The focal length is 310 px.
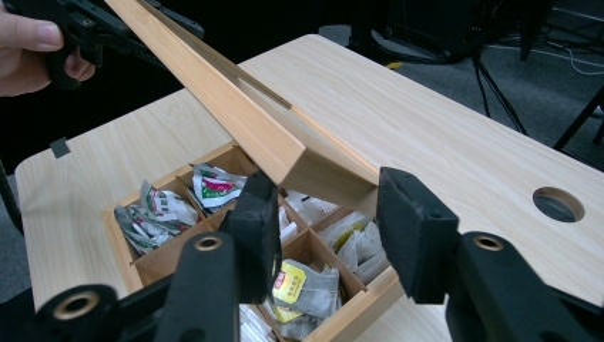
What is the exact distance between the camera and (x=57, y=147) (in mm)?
492

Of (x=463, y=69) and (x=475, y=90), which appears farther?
(x=463, y=69)

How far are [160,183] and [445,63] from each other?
1.75 metres

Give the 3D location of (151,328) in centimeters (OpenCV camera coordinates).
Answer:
(-3.0, 3.2, 6.1)

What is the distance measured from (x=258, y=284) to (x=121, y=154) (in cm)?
47.7

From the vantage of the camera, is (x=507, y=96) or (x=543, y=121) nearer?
(x=543, y=121)

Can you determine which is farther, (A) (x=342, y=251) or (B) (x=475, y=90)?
(B) (x=475, y=90)

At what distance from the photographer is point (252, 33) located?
120.9 cm

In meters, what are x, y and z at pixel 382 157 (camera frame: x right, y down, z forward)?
(0.111, -0.018, 0.423)

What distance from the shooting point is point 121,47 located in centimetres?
23.4

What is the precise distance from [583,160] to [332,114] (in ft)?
4.00

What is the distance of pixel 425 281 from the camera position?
7.3 centimetres

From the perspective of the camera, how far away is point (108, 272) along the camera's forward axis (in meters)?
0.34

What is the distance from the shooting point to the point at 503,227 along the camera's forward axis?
13.35 inches

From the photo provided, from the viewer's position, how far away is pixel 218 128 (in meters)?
0.49

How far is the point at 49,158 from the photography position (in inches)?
18.77

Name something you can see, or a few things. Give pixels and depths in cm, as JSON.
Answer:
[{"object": "lid", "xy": [235, 107], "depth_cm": 8.5}]
